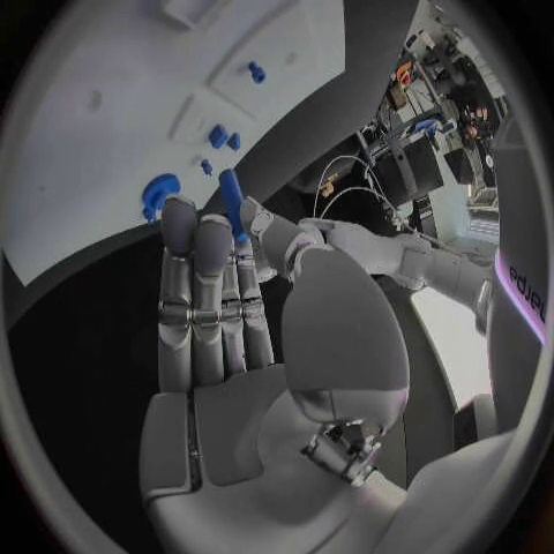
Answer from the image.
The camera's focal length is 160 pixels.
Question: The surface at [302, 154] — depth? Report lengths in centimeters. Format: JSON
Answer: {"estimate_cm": 45.5}

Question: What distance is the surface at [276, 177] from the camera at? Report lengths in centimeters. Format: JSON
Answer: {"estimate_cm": 52.7}

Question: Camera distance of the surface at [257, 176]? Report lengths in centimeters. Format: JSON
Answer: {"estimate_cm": 43.0}

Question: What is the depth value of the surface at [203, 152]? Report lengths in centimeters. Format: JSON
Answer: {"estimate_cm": 19.6}

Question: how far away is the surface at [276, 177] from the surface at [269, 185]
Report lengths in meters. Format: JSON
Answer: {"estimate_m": 0.047}

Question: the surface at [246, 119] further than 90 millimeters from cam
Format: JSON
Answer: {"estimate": true}

